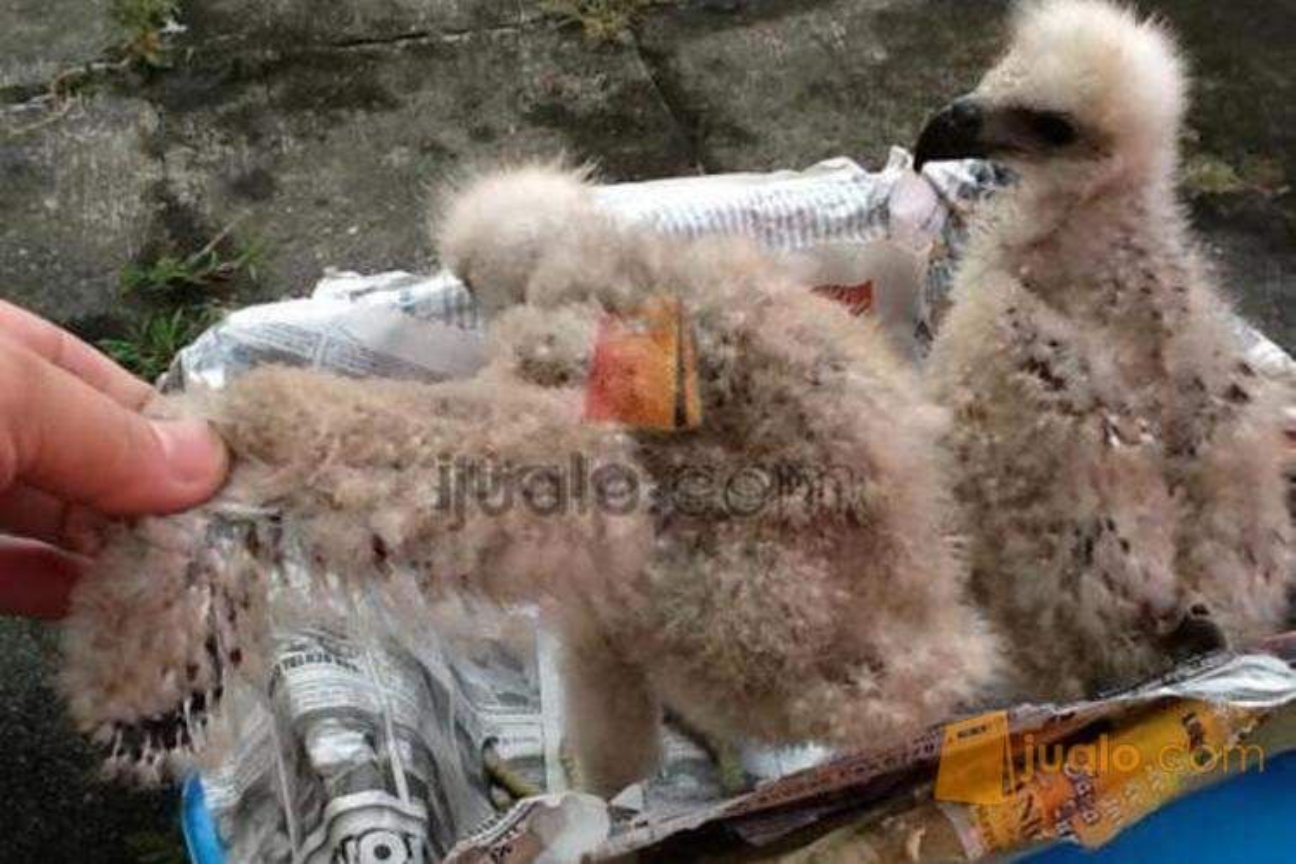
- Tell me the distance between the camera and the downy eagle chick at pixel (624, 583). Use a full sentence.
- The camera sees the downy eagle chick at pixel (624, 583) at a depth of 89.9 cm.
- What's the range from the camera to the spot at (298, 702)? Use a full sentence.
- Seen from the camera, the spot at (298, 702) lies at a depth of 112.8 cm.
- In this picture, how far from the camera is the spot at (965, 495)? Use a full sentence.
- From the viewpoint of this photo, the spot at (965, 495) is 107.6 cm away.
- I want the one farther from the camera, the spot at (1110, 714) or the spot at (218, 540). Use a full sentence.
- Out of the spot at (1110, 714) and the spot at (218, 540), the one further from the camera is the spot at (1110, 714).
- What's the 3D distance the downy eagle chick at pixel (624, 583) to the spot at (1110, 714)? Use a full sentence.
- As the crow flies, the downy eagle chick at pixel (624, 583) to the spot at (1110, 714) is 20.0 cm.
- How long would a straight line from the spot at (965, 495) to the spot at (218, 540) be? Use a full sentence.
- In the real scene, the spot at (965, 495) and the spot at (218, 540) are separated by 38.4 cm, point to point.
